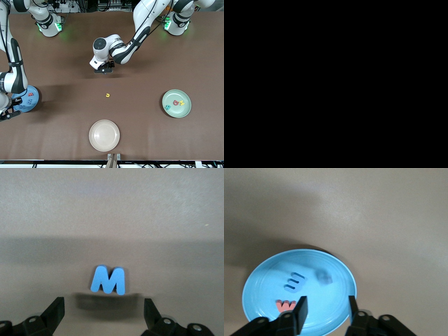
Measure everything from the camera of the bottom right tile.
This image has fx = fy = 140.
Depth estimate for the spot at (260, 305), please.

24.2 centimetres

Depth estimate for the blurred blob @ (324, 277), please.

25.4 centimetres

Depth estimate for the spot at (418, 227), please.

26.6 centimetres

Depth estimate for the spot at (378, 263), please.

27.3 centimetres

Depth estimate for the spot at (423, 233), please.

27.3 centimetres

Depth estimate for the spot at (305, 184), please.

20.3 centimetres

